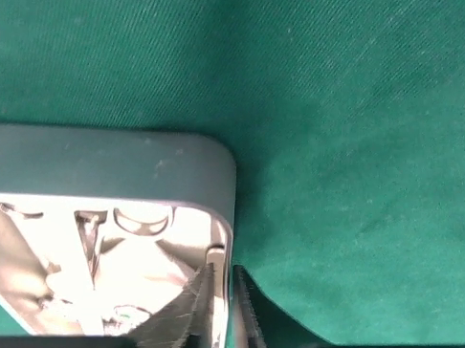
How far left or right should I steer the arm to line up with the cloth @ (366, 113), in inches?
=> It's 1.6 in right.
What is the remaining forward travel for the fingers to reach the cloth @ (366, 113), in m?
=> The cloth @ (366, 113) is 0.009 m ahead.
